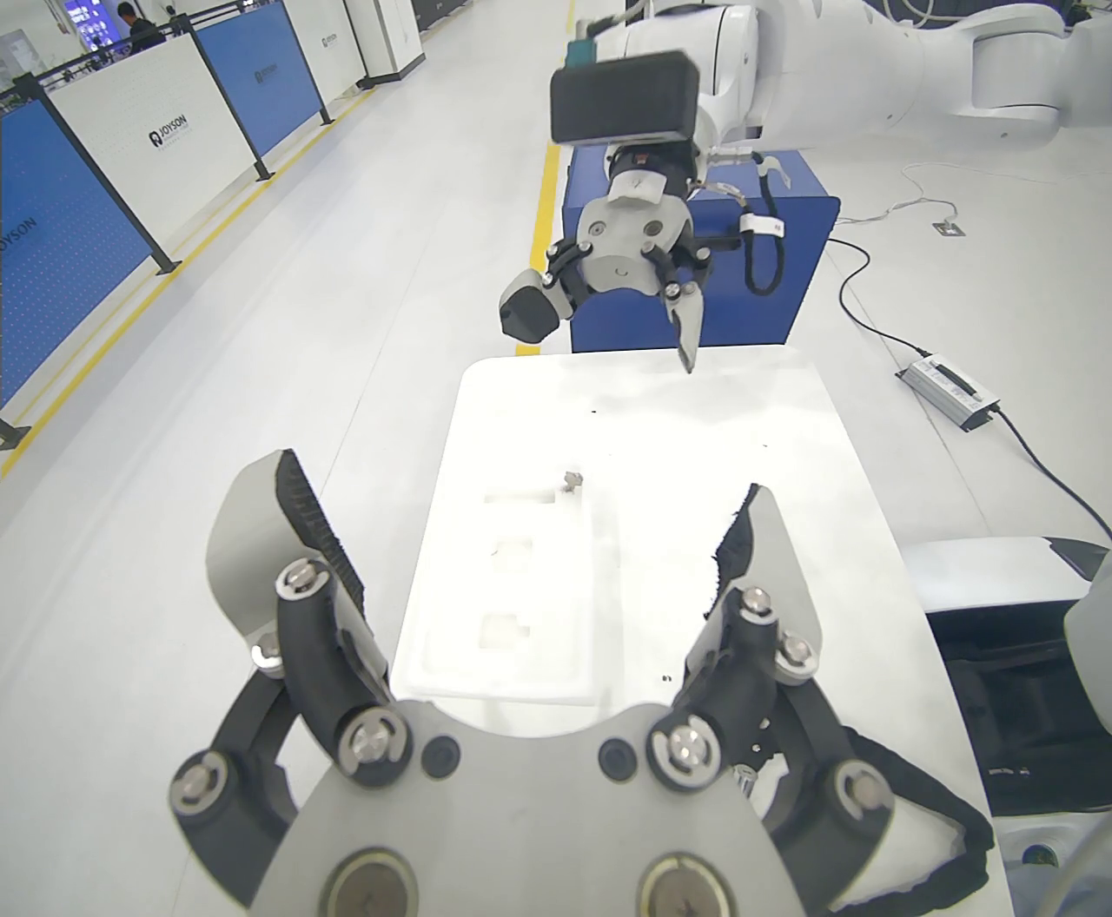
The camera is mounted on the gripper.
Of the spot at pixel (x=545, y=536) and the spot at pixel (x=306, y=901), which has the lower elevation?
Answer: the spot at pixel (x=545, y=536)
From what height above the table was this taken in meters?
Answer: 0.493 m
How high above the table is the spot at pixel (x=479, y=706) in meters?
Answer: 0.033 m
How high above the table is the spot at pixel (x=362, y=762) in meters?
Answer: 0.428 m
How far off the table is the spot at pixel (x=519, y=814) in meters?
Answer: 0.427 m
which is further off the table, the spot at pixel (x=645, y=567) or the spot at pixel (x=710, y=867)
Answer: the spot at pixel (x=710, y=867)
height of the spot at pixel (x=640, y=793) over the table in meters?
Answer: 0.424 m
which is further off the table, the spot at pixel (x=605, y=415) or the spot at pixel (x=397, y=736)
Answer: the spot at pixel (x=397, y=736)
